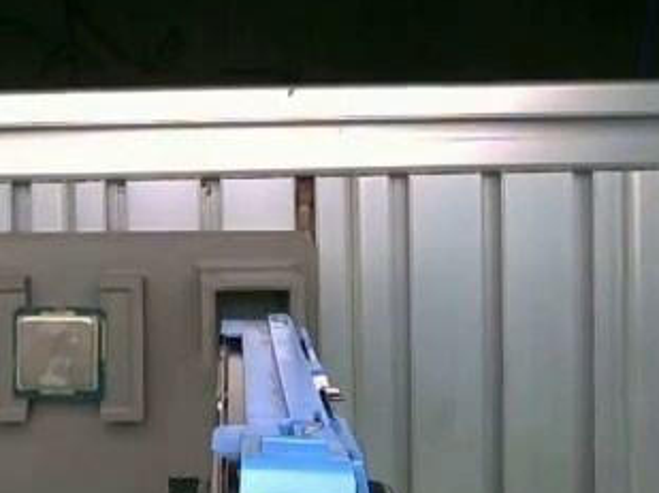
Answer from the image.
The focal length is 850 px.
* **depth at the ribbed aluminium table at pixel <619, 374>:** 38.6 cm
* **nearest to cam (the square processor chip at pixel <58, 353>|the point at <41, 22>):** the square processor chip at pixel <58, 353>
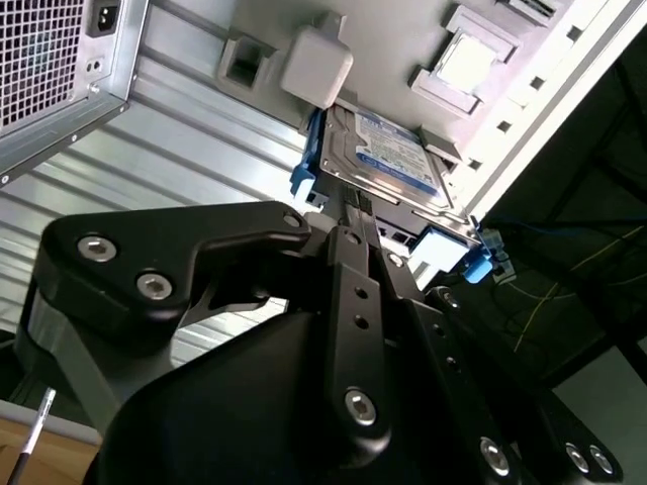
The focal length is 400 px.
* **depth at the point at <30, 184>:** 39.4 cm
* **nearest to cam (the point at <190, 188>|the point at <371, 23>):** the point at <371, 23>
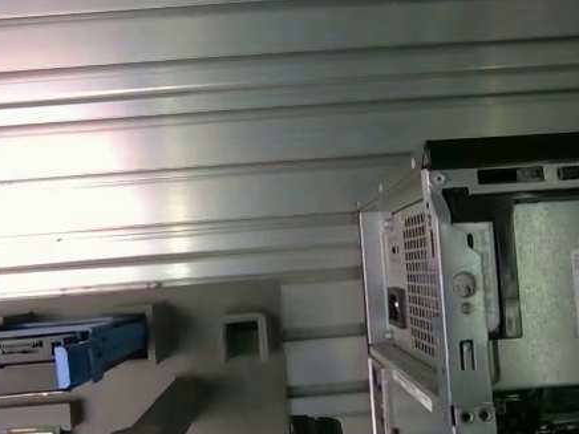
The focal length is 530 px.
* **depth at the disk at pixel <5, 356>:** 20.9 cm
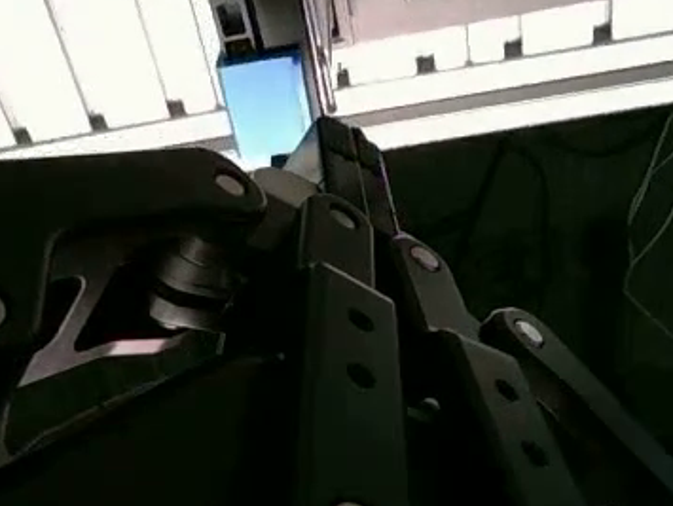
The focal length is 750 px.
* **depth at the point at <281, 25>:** 17.6 cm
